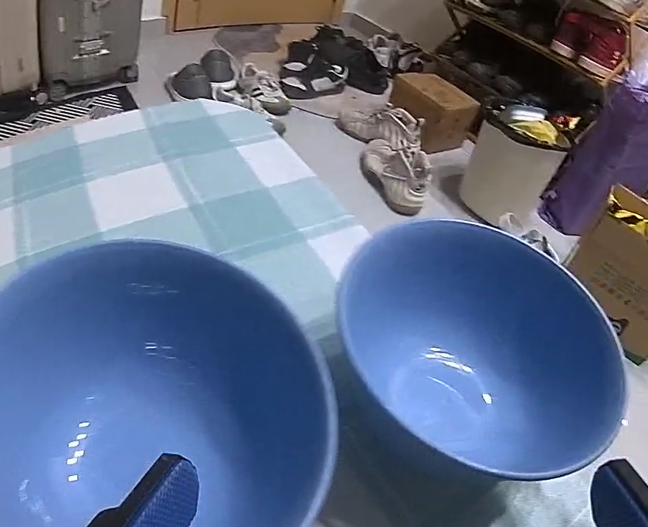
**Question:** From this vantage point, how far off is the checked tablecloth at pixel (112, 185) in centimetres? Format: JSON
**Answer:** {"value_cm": 45.8}

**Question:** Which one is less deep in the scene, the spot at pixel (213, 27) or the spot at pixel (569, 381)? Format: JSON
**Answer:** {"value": "spot at pixel (569, 381)"}

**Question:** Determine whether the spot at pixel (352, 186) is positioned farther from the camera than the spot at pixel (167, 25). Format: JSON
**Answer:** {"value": false}

